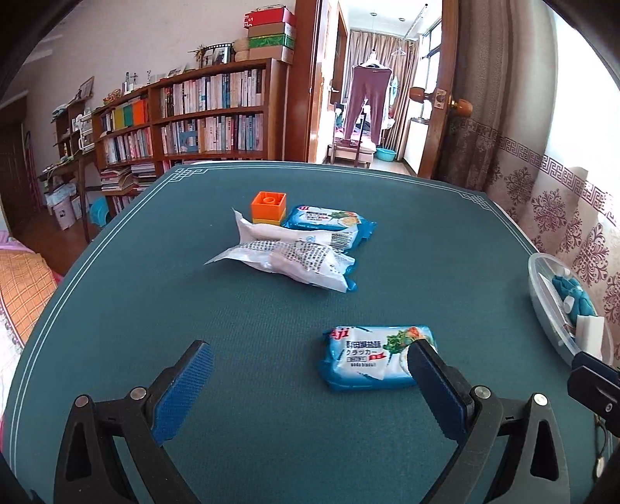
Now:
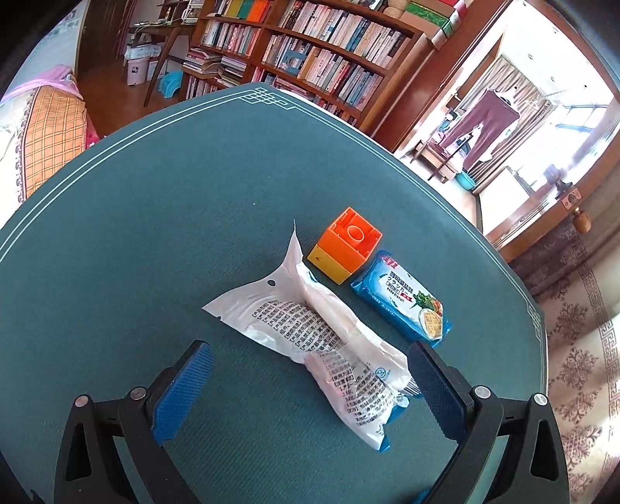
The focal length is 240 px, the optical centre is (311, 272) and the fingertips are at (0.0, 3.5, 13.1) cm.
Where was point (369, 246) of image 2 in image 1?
[279, 200]
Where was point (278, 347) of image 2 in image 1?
[250, 257]
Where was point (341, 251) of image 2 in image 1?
[266, 210]
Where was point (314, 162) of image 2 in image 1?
[241, 195]
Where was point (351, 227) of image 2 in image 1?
[265, 198]
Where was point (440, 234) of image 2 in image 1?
[342, 185]
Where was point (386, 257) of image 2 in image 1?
[300, 207]
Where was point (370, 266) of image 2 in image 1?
[291, 214]
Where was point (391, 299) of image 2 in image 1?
[313, 221]
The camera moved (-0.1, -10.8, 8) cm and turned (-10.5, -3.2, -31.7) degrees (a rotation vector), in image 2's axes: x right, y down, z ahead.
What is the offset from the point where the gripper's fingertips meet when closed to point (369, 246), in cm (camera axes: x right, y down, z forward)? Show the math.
Match in image 1: (279, 200)
Lens distortion: small
Without the rotation = (279, 200) rotated by (10.5, 3.2, 31.7) degrees = (348, 148)
Disparity in y = 148 − 246 = -98 px
Pixels from centre = 148 − 272 = -124 px
Depth = (focal length × move down − pixels from centre × move ahead) / disparity = (240 × (-10.8) − (-124) × 8) / (-98) = (-2592 − (-992)) / (-98) = -1600 / (-98) = 16.3 cm
Right of the camera ≈ 4.1 cm
Down from the camera ≈ -1.8 cm
Offset = (right, down, depth) − fingertips = (4.1, -1.8, 16.3) − (0.0, 3.5, 13.1) = (4.1, -5.3, 3.2) cm
Would the fingertips close on that exact spot? no
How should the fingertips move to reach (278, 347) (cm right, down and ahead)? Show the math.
Match in image 1: (250, 257)
Lens distortion: small
Without the rotation = (250, 257) rotated by (10.5, 3.2, 31.7) degrees = (291, 187)
Disparity in y = 187 − 347 = -160 px
Pixels from centre = 187 − 272 = -85 px
Depth = (focal length × move down − pixels from centre × move ahead) / disparity = (240 × (-10.8) − (-85) × 8) / (-160) = (-2592 − (-680)) / (-160) = -1912 / (-160) = 11.9 cm
Right of the camera = (x − centre x) × depth / focal length = (278 − 311) × 11.9 / 240 = -1.6 cm
Down from the camera = (y − centre y) × depth / focal length = (347 − 272) × 11.9 / 240 = 3.7 cm
Offset = (right, down, depth) − fingertips = (-1.6, 3.7, 11.9) − (0.0, 3.5, 13.1) = (-1.6, 0.2, -1.2) cm
Would the fingertips close on that exact spot? yes
